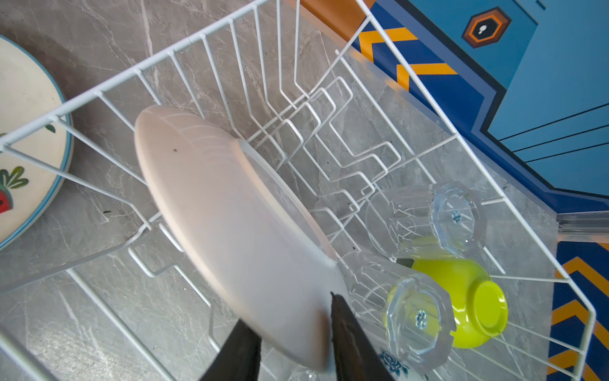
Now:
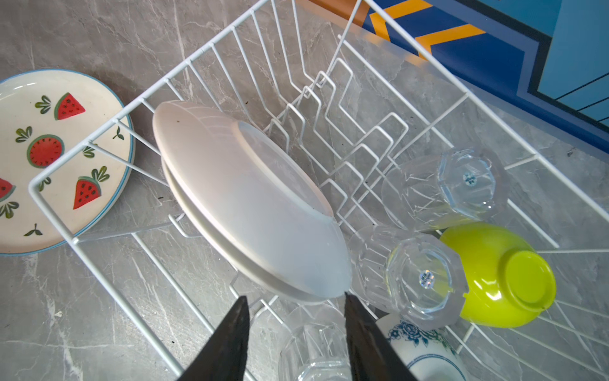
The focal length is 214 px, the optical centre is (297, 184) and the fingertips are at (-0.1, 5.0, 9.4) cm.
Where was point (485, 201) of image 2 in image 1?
[466, 239]
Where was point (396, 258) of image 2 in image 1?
[395, 299]
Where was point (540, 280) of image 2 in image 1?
[497, 307]
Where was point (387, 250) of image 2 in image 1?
[379, 287]
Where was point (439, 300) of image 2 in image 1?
[430, 339]
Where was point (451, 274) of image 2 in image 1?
[441, 313]
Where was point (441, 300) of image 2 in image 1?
[432, 339]
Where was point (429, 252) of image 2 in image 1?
[424, 292]
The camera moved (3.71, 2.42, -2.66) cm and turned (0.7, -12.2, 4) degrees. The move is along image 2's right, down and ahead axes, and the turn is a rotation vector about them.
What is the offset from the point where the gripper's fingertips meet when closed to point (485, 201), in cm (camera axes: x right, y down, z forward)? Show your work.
Same point in image 1: (466, 239)
Lens distortion: small
With the camera's turn undone = (466, 239) rotated by (-0.7, 12.2, -4) degrees = (562, 239)
Disparity in x = 562 - 485 = 77 px
Pixels from centre = 562 - 297 = 265 px
Depth = (focal length · move right - pixels from centre · move ahead) / disparity = (214 · 3.71 - 265 · (-2.66)) / 77 = (793.94 - (-704.9)) / 77 = 1498.84 / 77 = 19.5 cm
Right of the camera ≈ 17.2 cm
Down from the camera ≈ 1.4 cm
From the fingertips = (right, down, depth) - fingertips = (17.2, 1.4, 19.5) - (-0.1, 5.0, 9.4) = (17.3, -3.6, 10.1) cm
Would closing now pinch that exact spot? no
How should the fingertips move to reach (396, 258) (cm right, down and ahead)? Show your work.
Same point in image 1: (395, 299)
Lens distortion: small
With the camera's turn undone = (395, 299) rotated by (-0.7, 12.2, -4) degrees = (468, 309)
Disparity in x = 468 - 396 = 72 px
Pixels from centre = 468 - 297 = 171 px
Depth = (focal length · move right - pixels from centre · move ahead) / disparity = (214 · 3.71 - 171 · (-2.66)) / 72 = (793.94 - (-454.86)) / 72 = 1248.8 / 72 = 17.3 cm
Right of the camera ≈ 8.1 cm
Down from the camera ≈ 5.6 cm
From the fingertips = (right, down, depth) - fingertips = (8.1, 5.6, 17.3) - (-0.1, 5.0, 9.4) = (8.2, 0.6, 7.9) cm
Would closing now pinch that exact spot? no
